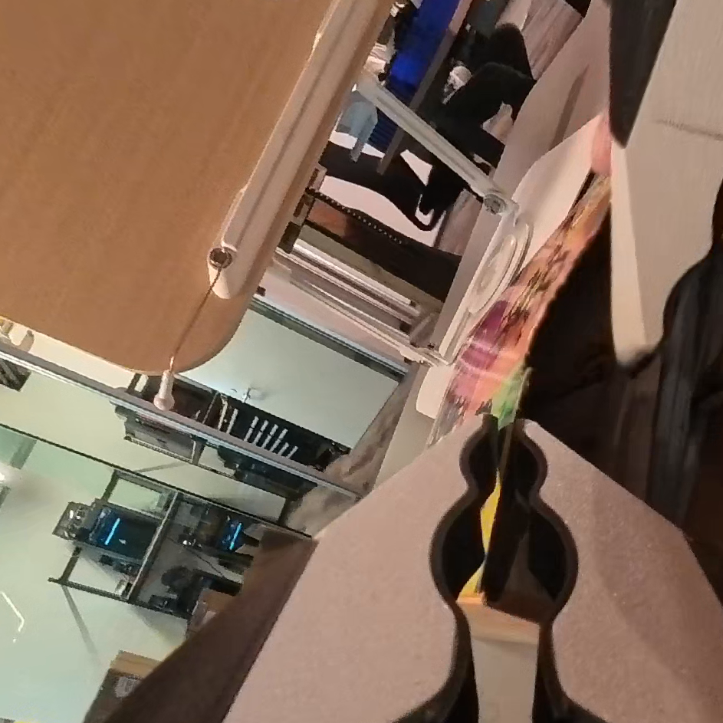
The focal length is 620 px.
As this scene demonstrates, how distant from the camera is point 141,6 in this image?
466 mm

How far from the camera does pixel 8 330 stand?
532.1 cm

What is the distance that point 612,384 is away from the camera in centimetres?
16.1

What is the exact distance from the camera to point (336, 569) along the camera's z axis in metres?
0.089

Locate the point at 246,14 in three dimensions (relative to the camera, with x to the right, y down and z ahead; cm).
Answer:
(-5.7, -20.3, 46.0)

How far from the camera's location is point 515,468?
122mm

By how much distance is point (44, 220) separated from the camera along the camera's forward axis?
0.432 m

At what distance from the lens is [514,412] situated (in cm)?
13.7

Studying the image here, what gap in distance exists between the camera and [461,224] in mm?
4901

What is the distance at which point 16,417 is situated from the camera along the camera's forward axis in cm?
551.0
